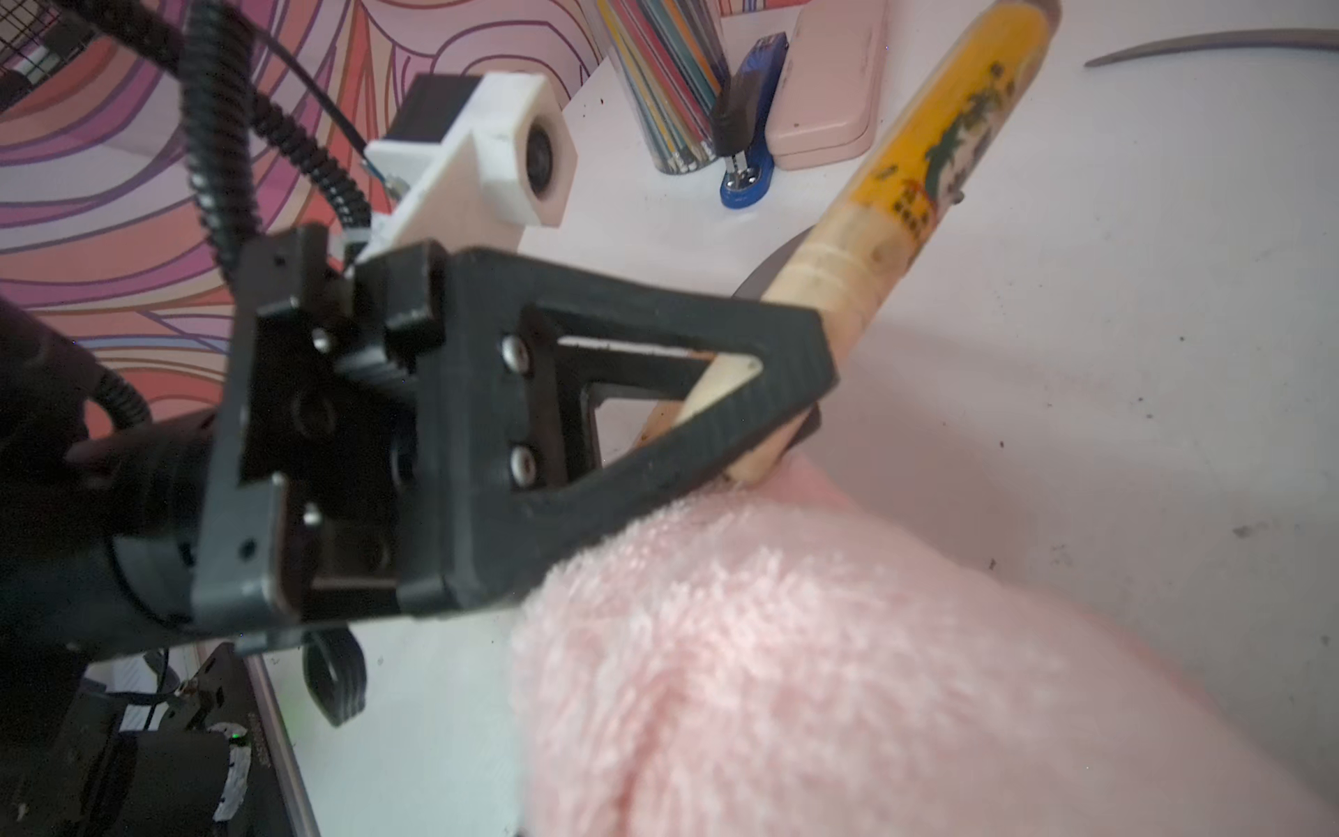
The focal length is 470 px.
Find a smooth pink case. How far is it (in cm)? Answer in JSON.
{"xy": [825, 106], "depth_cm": 31.9}
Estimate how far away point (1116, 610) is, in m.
0.17
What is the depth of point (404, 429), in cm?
10.1
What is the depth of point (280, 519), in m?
0.07
